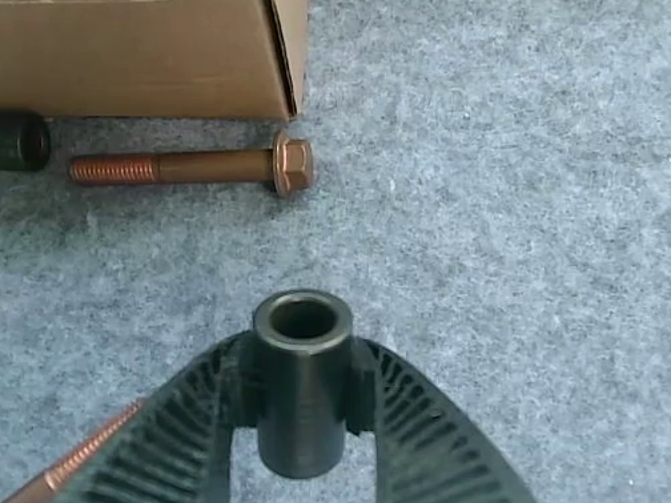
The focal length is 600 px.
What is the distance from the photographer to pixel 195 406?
0.103m

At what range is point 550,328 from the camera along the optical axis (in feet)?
0.561

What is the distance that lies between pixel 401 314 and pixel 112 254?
93 mm

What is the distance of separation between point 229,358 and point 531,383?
0.305 feet

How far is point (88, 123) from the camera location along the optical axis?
0.200 m

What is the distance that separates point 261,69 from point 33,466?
12.9 centimetres

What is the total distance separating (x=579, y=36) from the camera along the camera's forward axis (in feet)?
0.650

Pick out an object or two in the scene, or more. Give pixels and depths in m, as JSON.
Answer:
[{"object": "upright sleeve", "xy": [301, 437], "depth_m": 0.118}]

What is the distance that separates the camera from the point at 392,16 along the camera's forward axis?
208 mm

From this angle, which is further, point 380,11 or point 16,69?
point 380,11

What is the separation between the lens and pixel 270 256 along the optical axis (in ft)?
0.617

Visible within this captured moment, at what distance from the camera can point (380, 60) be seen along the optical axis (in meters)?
0.203

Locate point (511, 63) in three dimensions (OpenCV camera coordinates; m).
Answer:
(0.059, -0.063, 0.198)

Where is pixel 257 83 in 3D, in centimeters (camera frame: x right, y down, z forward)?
(-2.2, -4.8, 17.3)

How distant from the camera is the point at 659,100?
0.188 m

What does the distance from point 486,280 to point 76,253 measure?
129 mm
